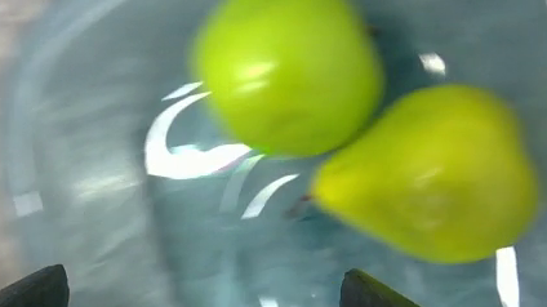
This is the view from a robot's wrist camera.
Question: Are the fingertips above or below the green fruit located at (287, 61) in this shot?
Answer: Below

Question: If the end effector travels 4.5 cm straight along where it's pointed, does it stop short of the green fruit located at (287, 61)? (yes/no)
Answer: Yes

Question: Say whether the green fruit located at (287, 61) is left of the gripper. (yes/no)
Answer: No

